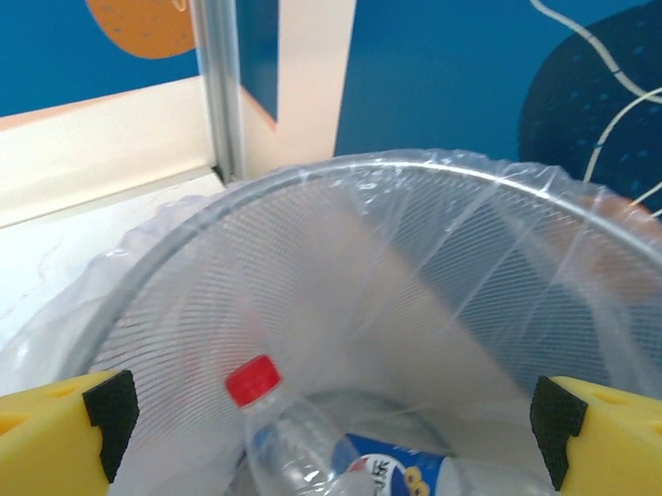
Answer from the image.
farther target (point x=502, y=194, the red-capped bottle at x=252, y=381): The red-capped bottle at x=252, y=381.
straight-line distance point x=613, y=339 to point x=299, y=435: 7.1 in.
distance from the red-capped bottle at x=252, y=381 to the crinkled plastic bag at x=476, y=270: 5.8 in.
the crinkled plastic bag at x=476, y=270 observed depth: 9.4 in.
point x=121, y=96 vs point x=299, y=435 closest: Point x=299, y=435.
